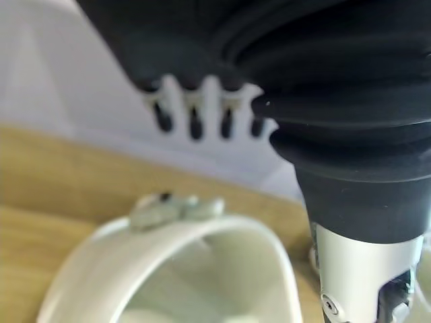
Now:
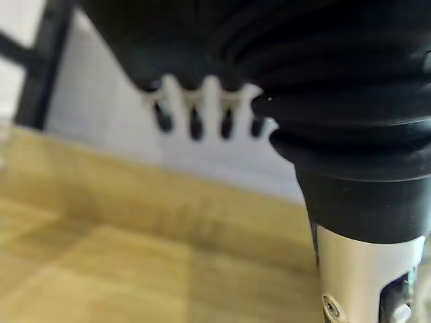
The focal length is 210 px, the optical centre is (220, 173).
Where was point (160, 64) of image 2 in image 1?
on the gripper
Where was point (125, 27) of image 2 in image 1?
on the gripper
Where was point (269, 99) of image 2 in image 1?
on the gripper
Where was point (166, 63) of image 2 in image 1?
on the gripper
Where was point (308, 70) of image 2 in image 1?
on the gripper
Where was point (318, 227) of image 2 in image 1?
on the gripper
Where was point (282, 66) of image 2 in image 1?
on the gripper
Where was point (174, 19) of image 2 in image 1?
on the gripper
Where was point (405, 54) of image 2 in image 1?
on the gripper
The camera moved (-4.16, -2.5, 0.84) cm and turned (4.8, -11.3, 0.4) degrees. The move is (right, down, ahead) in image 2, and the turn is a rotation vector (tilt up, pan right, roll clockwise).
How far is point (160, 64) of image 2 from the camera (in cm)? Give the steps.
Match in image 1: it moves with the camera, so can't triangulate
Depth ~ 9.1 cm
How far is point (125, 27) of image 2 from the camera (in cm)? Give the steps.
Match in image 1: it moves with the camera, so can't triangulate
Depth ~ 7.4 cm
